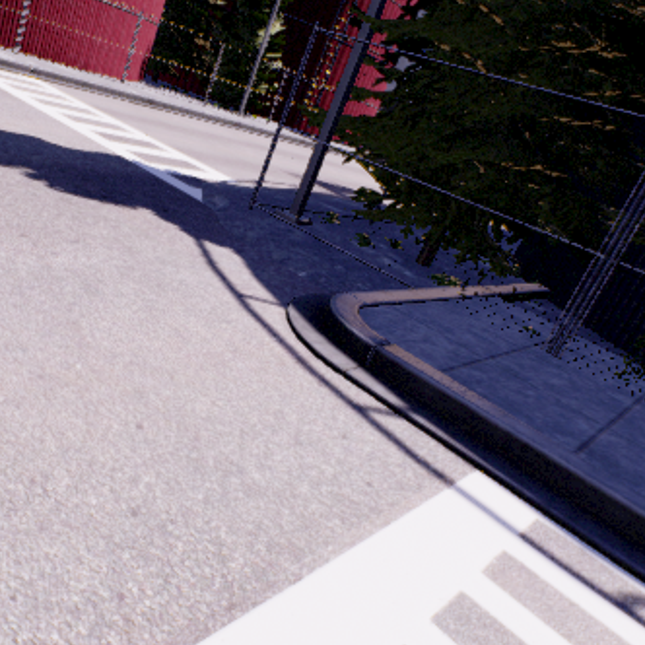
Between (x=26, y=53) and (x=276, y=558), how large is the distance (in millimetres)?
25757

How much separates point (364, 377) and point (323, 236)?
5492 mm

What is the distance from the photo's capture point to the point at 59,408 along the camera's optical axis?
141 inches

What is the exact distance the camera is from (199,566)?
3.00 meters

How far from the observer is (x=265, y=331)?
6.12 m

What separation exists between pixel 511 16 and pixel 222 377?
748 centimetres

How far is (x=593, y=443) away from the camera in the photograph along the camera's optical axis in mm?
6080

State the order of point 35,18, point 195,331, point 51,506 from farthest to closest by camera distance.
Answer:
1. point 35,18
2. point 195,331
3. point 51,506

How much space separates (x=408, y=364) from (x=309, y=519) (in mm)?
2544

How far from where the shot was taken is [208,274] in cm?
701

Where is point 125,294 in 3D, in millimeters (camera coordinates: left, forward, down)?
(1843, 5547, -264)

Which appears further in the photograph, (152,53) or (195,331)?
(152,53)

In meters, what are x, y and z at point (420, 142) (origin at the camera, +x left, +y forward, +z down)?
(-1.40, 9.70, -2.73)

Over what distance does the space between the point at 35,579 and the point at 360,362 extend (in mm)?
4058

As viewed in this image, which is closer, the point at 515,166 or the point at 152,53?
the point at 515,166

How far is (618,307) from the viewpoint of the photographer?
11648mm

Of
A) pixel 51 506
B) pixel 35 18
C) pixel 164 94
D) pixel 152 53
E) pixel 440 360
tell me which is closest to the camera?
pixel 51 506

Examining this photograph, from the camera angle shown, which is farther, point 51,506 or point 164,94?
point 164,94

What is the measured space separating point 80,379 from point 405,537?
2269 mm

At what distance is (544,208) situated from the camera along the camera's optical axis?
978cm

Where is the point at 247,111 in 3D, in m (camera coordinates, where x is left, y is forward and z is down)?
(4.84, 38.54, -13.38)

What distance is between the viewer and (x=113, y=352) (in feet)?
14.7

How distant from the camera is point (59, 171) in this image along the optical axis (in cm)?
863
